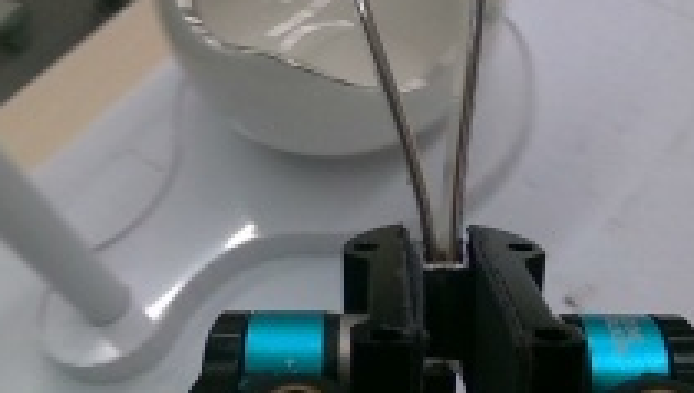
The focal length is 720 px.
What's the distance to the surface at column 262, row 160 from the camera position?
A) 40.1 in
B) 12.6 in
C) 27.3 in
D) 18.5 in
B)
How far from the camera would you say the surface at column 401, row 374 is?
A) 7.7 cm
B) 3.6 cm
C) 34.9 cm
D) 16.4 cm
A)
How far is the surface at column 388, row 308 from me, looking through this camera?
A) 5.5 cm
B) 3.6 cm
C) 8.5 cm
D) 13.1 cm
C)
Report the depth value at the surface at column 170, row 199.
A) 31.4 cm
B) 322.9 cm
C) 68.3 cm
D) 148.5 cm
A)
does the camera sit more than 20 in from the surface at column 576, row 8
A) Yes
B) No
B)
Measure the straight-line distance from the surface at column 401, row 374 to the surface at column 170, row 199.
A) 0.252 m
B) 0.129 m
A)
